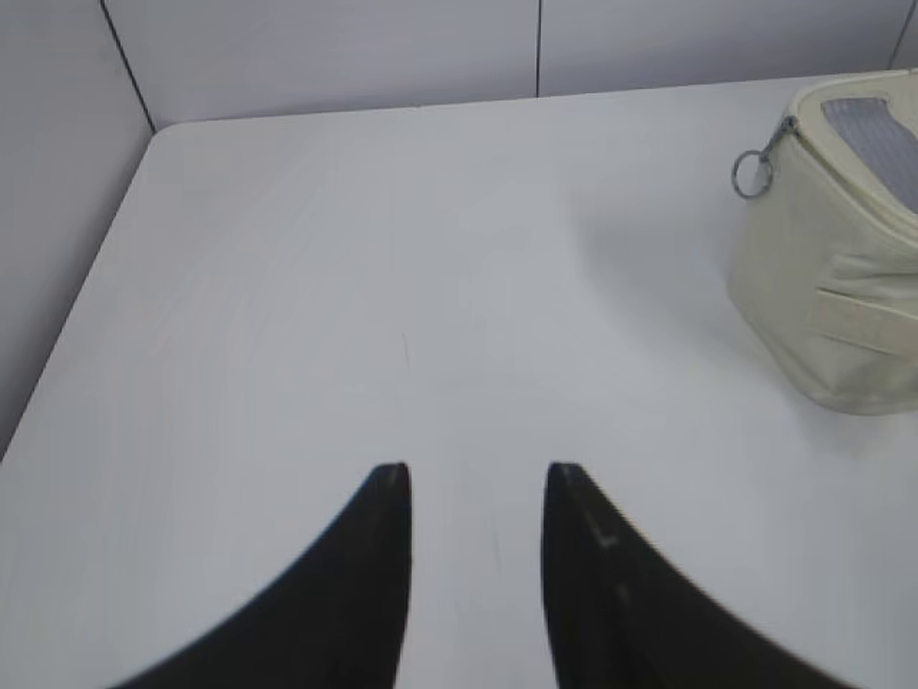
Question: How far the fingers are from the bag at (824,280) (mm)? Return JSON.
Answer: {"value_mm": 324}

